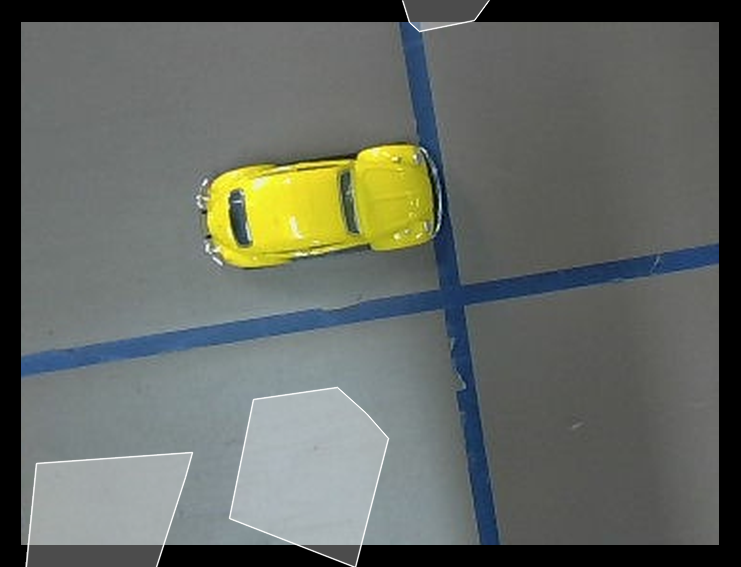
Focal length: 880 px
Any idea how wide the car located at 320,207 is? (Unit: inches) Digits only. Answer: 1.6
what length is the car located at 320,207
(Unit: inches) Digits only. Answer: 4.3
